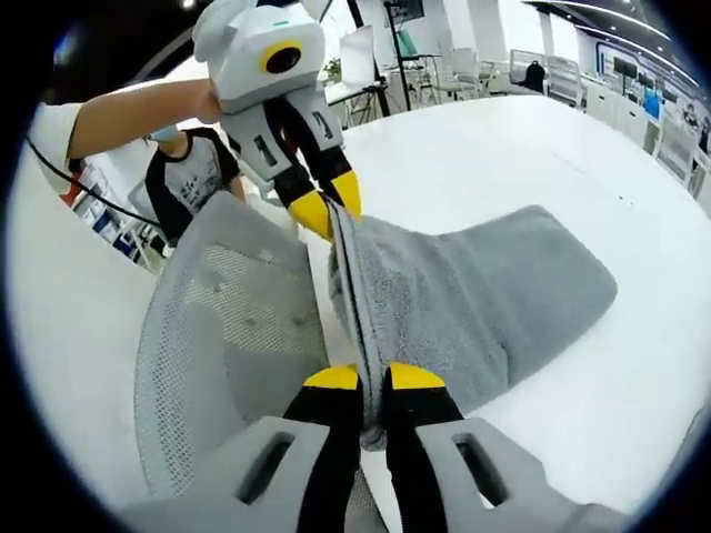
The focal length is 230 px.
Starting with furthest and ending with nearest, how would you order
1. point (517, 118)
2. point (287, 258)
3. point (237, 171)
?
point (237, 171) > point (517, 118) > point (287, 258)

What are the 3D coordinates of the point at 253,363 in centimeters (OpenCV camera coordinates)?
(-11.1, 10.1, 19.3)

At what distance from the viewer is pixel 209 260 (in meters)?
0.22

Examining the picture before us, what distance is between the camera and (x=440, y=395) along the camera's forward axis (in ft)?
0.24

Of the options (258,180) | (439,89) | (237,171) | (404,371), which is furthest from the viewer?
(439,89)

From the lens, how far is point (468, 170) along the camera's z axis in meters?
0.40

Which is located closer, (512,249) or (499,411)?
(499,411)

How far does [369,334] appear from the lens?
0.375 feet

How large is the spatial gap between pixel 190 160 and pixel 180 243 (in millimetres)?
770

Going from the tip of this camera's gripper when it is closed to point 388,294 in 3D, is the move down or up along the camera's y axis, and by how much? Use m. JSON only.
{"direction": "up", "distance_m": 0.034}

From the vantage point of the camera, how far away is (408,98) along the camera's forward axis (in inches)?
66.43

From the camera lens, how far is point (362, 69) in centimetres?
67.1

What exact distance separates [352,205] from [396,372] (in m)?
0.12

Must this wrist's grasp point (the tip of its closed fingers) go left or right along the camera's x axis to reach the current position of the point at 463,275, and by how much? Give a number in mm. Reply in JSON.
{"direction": "right", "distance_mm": 93}

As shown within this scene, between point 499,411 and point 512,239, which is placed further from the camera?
point 512,239

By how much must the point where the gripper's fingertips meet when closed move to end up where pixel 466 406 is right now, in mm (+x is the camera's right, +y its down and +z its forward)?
(77, 78, 40)

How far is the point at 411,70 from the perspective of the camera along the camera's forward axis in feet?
5.72

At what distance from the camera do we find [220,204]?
0.26 metres

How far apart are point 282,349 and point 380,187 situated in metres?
0.33

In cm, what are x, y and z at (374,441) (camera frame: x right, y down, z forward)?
(0.3, 8.8, 8.8)

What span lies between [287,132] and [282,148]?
0.03 metres

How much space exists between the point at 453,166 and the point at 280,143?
37.0cm

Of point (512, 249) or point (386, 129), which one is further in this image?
point (386, 129)

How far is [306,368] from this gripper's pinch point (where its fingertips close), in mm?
140

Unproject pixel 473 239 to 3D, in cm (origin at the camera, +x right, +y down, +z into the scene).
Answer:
(13.6, -2.6, 28.1)

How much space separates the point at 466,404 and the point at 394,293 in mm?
134

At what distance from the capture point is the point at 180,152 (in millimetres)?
609
